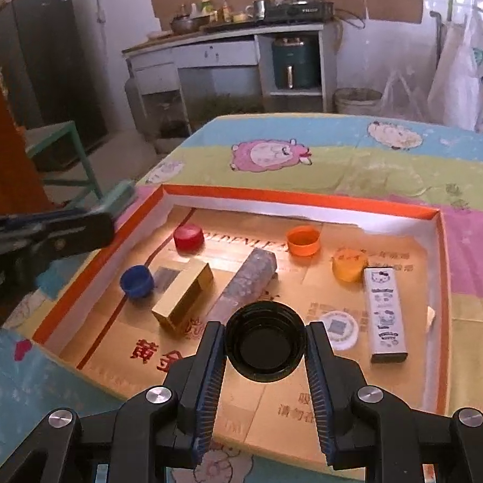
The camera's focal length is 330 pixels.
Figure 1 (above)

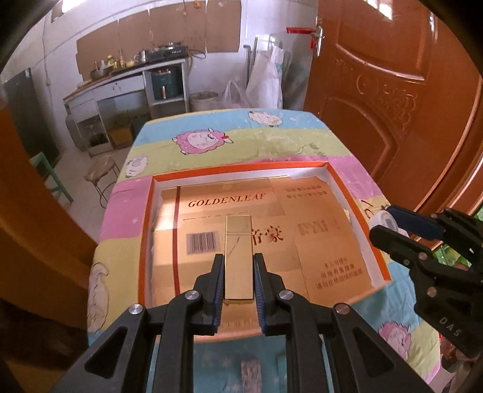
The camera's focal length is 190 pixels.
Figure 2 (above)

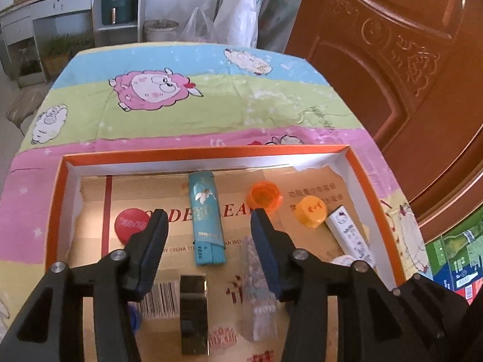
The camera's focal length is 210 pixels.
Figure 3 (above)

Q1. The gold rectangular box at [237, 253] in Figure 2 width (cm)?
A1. approximately 1.7 centimeters

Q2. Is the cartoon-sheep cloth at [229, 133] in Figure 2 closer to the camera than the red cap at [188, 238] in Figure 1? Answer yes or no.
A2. no

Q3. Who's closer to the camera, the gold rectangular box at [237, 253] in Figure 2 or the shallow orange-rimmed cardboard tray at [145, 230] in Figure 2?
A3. the gold rectangular box

